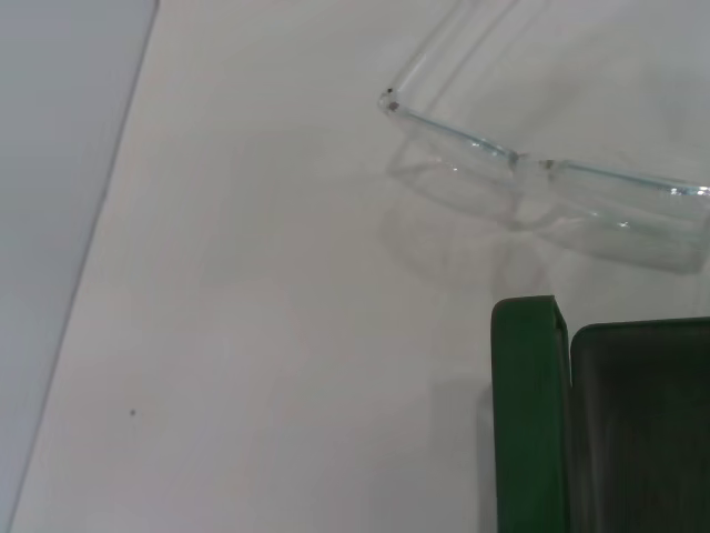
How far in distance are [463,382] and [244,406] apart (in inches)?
4.35

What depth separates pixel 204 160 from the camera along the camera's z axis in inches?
15.60

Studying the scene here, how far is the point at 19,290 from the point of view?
0.38 metres

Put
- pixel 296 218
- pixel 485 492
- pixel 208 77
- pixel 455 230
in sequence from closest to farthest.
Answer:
pixel 485 492
pixel 455 230
pixel 296 218
pixel 208 77

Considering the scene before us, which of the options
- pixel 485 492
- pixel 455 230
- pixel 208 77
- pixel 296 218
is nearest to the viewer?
pixel 485 492

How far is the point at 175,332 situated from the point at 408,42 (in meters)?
0.20

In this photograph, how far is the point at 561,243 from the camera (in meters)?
0.28

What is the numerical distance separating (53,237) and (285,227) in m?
0.14

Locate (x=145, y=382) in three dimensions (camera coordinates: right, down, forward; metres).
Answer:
(-0.107, 0.060, 0.362)

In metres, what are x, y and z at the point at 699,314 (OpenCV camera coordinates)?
(0.127, 0.016, 0.247)

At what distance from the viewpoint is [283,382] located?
0.32 metres

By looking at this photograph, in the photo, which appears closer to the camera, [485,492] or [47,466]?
[485,492]

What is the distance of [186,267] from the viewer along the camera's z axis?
375 millimetres

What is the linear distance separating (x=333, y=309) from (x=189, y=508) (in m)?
0.12

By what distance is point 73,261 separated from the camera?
406 millimetres

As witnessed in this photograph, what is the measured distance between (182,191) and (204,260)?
0.05 metres

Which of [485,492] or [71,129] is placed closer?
[485,492]

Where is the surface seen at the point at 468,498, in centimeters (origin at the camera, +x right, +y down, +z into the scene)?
(4.7, 8.9, 26.6)

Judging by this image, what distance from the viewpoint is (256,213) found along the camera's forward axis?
36.3cm

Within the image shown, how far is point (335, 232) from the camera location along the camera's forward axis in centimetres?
33.5

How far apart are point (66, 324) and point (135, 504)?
4.80 inches

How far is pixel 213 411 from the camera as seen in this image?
33.6cm
